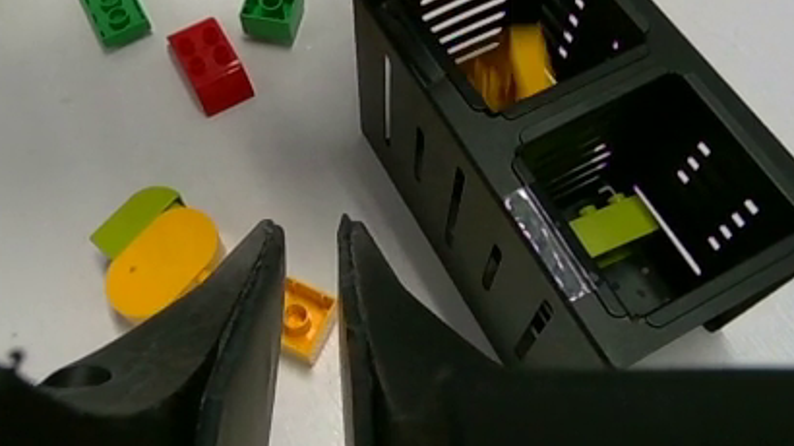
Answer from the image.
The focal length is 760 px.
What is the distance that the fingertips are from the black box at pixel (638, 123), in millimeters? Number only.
228
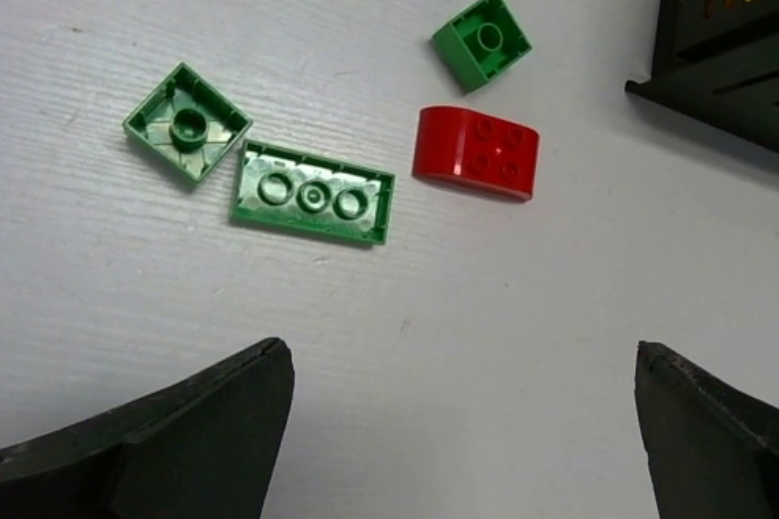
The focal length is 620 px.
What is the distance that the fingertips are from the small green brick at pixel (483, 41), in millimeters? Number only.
194
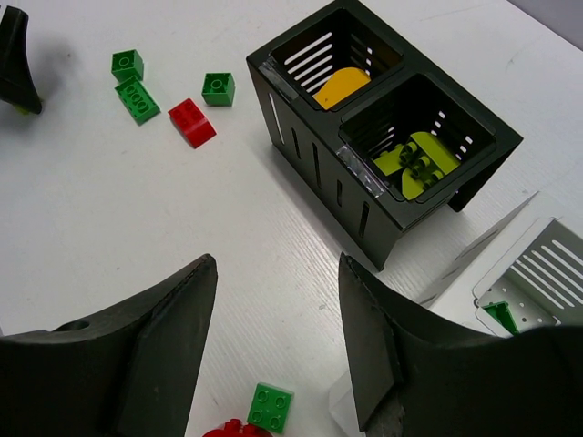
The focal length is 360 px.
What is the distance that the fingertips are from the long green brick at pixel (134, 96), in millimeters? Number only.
396
